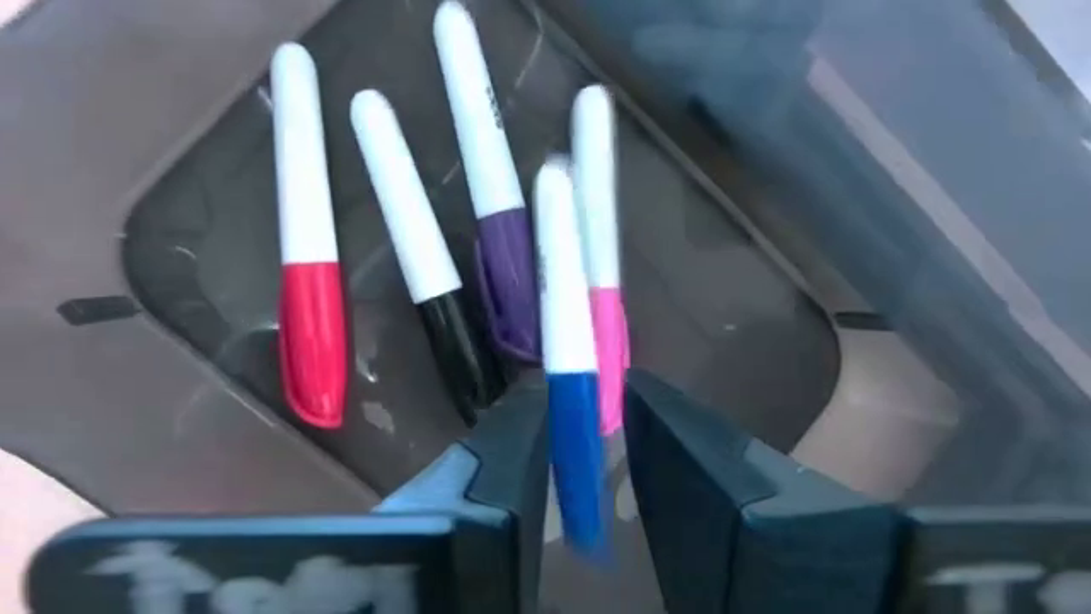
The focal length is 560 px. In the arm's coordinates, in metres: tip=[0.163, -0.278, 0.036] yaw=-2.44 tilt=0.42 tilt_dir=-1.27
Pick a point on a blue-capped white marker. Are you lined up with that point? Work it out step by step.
Blue-capped white marker: pixel (566, 343)
Going straight down, the gripper lands at: (593, 396)
Error right in the picture ≈ -0.005 m
Error up in the picture ≈ 0.011 m
Picture right, in the arm's axes = (cos(yaw), sin(yaw)) = (cos(-2.44), sin(-2.44)) = (-0.764, -0.645)
Picture up, in the arm's axes = (-sin(yaw), cos(yaw)) = (0.645, -0.764)
Move = error right · picture right + error up · picture up = -0.005 · (-0.764, -0.645) + 0.011 · (0.645, -0.764) = (0.011, -0.005) m
Target = tip + move = (0.163, -0.278) + (0.011, -0.005) = (0.174, -0.283) m
Distance to move = √(0.011² + (-0.005)²) = 0.012 m
Lined up (within 0.02 m)? 0.012 < 0.02, so yes
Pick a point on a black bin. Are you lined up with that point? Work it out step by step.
Black bin: pixel (207, 224)
Going straight down, the gripper lands at: (593, 396)
Error right in the picture ≈ -0.088 m
Error up in the picture ≈ 0.039 m
Picture right, in the arm's axes = (cos(yaw), sin(yaw)) = (cos(-2.44), sin(-2.44)) = (-0.764, -0.645)
Picture up, in the arm's axes = (-sin(yaw), cos(yaw)) = (0.645, -0.764)
Move = error right · picture right + error up · picture up = -0.088 · (-0.764, -0.645) + 0.039 · (0.645, -0.764) = (0.092, 0.027) m
Target = tip + move = (0.163, -0.278) + (0.092, 0.027) = (0.255, -0.251) m
Distance to move = √(0.092² + 0.027²) = 0.096 m
Lined up (within 0.02 m)? 0.096 ≥ 0.02, so no
